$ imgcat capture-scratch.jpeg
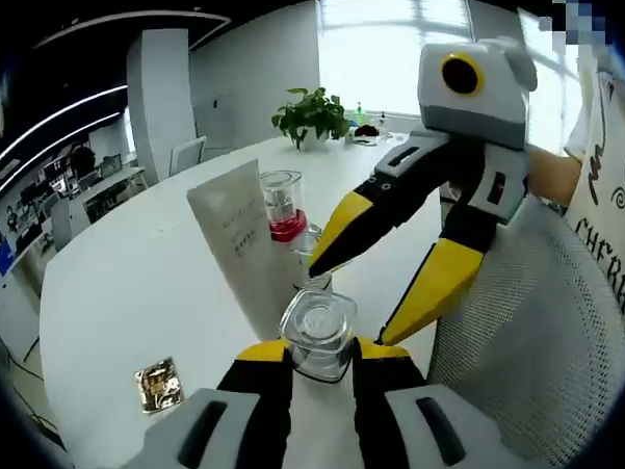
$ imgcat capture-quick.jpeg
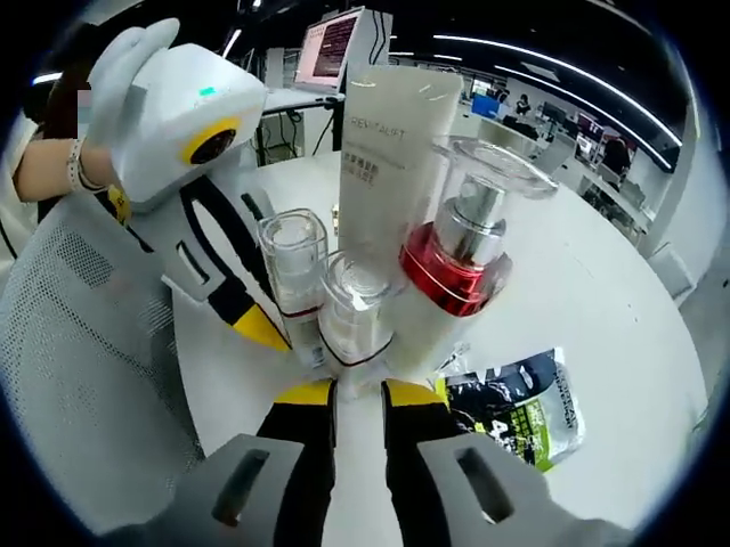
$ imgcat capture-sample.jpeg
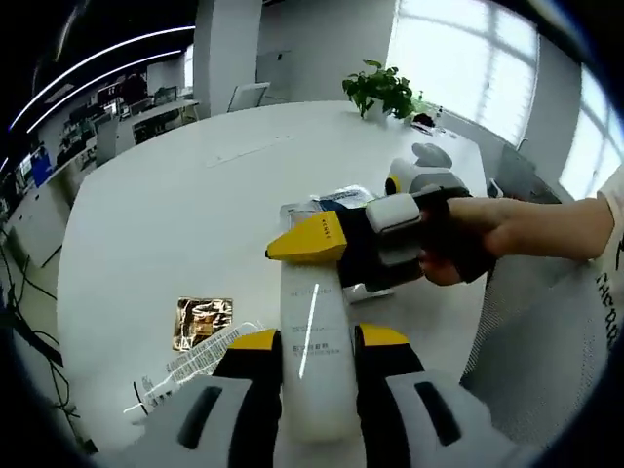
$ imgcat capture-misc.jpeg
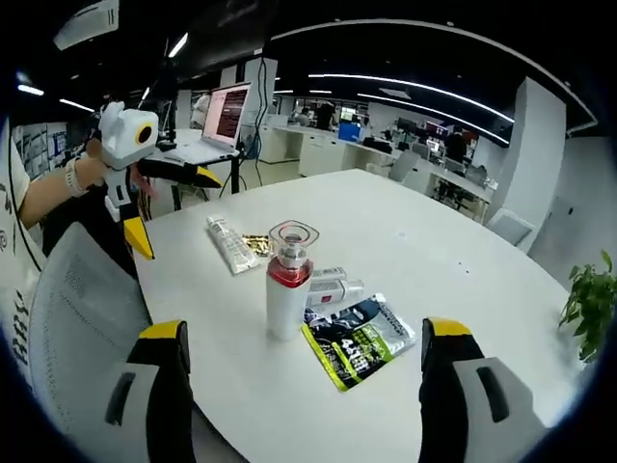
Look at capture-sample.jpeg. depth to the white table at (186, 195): 32.8 centimeters
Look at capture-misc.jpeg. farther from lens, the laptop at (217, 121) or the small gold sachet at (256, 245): The laptop
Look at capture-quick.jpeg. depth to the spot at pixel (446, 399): 16.1 centimeters
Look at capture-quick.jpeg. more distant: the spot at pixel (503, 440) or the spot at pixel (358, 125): The spot at pixel (503, 440)
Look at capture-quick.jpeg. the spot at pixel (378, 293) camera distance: 8.1 centimeters
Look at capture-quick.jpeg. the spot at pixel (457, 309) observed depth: 7.4 centimeters
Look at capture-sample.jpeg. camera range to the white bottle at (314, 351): 8.5 centimeters
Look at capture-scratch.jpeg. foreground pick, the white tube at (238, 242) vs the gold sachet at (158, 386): The white tube
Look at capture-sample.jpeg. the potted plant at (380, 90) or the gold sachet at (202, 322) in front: The gold sachet
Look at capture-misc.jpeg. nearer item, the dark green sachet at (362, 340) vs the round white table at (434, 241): The dark green sachet
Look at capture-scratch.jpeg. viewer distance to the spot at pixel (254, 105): 250.7 centimeters
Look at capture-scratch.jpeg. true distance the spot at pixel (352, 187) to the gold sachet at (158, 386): 58.8 centimeters
